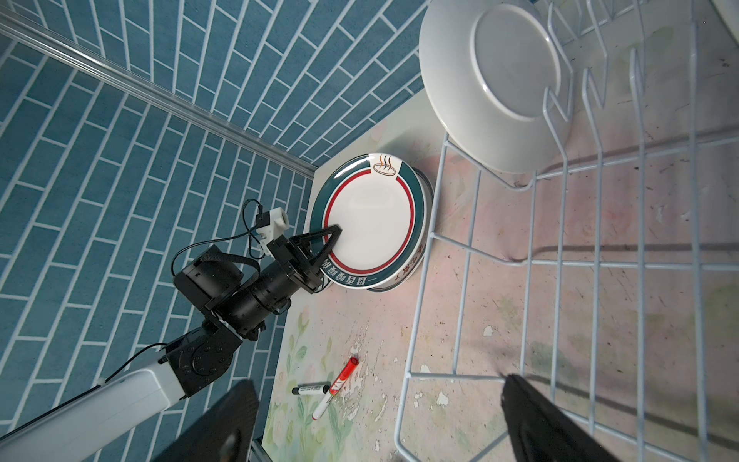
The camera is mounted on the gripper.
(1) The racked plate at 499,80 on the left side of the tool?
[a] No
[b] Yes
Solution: [a] No
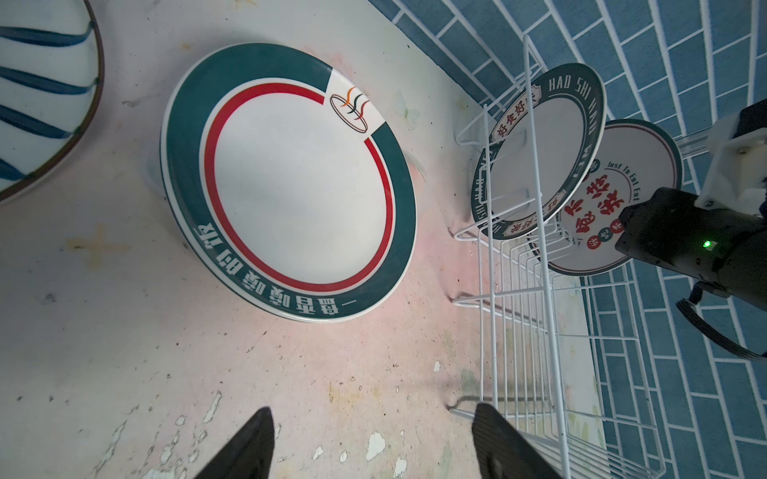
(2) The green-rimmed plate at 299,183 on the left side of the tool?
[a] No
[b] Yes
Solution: [b] Yes
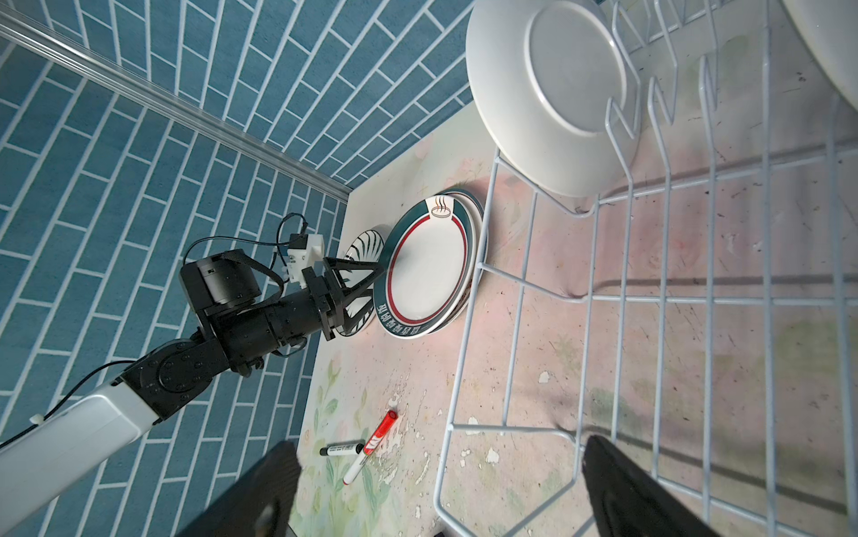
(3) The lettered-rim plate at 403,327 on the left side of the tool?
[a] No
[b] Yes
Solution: [b] Yes
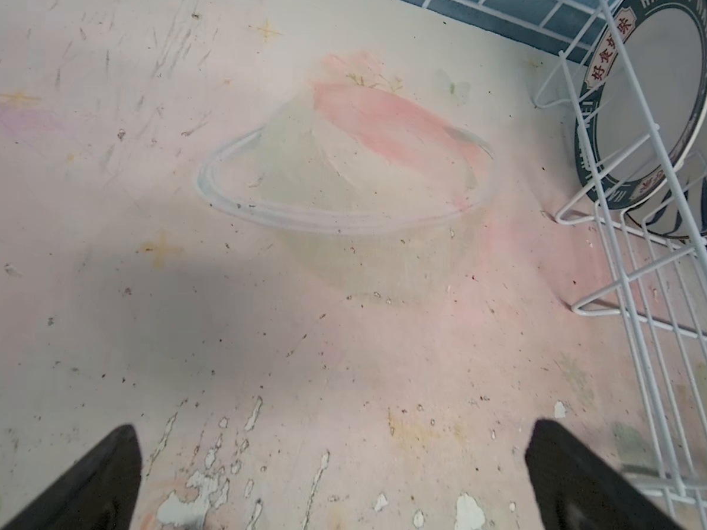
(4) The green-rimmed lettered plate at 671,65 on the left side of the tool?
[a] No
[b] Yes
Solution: [a] No
